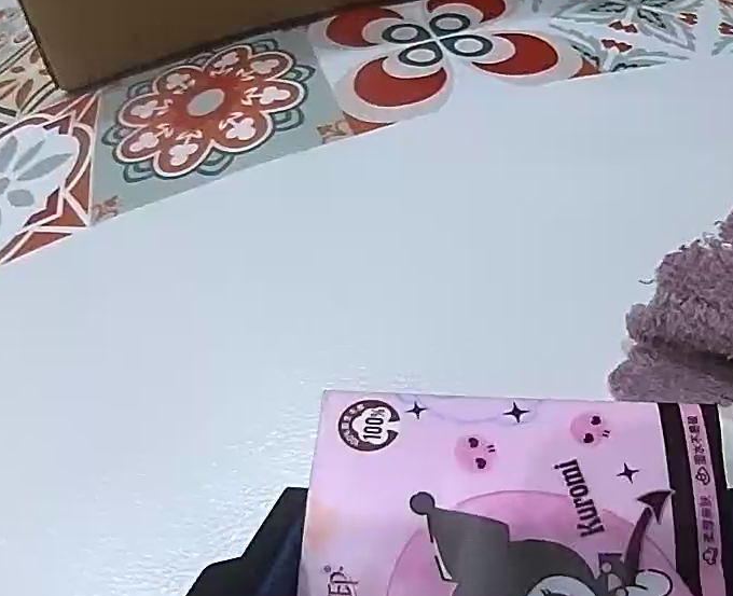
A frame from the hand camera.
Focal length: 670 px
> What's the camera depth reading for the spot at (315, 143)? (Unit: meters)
0.209 metres
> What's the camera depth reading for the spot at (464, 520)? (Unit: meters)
0.099 metres
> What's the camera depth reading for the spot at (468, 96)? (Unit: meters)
0.215 metres
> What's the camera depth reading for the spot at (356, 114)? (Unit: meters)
0.216 metres
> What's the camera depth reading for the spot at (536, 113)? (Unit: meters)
0.204 metres
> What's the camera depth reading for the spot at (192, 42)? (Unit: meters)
0.258 metres
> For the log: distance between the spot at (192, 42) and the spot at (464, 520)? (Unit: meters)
0.231 metres
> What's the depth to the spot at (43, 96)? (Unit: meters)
0.271 metres
